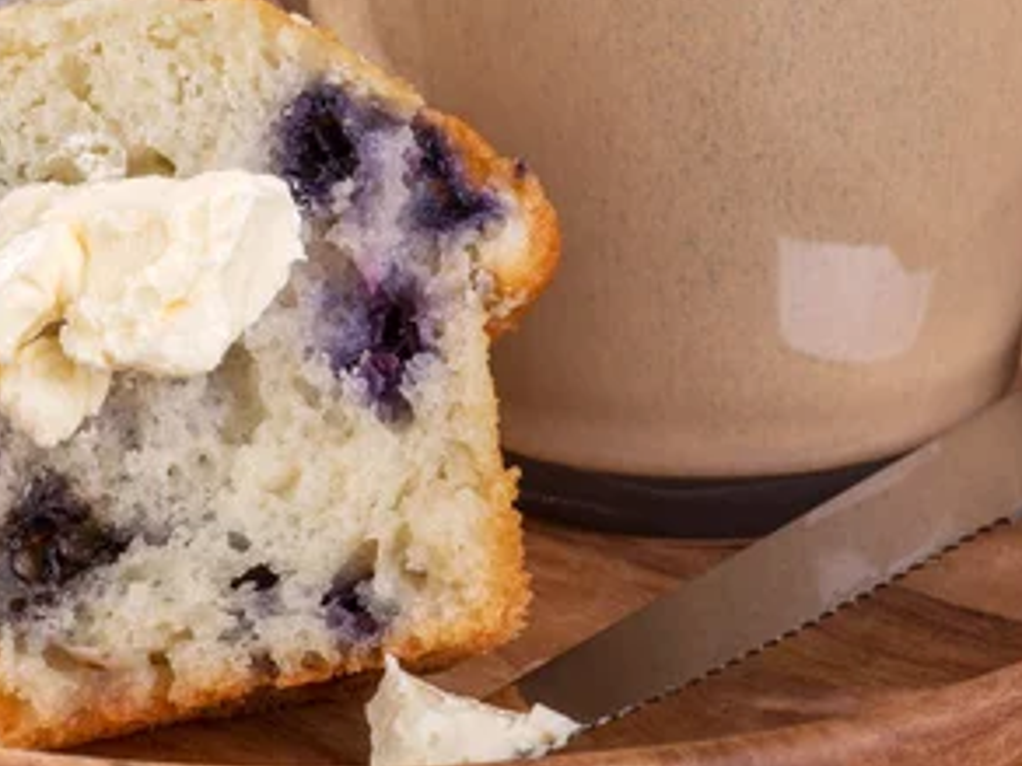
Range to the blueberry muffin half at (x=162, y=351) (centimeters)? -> 37.0 cm
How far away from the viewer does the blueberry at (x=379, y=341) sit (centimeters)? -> 38.4 cm
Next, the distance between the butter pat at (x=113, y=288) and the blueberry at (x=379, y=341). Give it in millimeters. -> 27 mm
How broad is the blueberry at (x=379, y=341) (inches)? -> 0.5 in
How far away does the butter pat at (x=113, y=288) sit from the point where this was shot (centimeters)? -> 37.0 cm
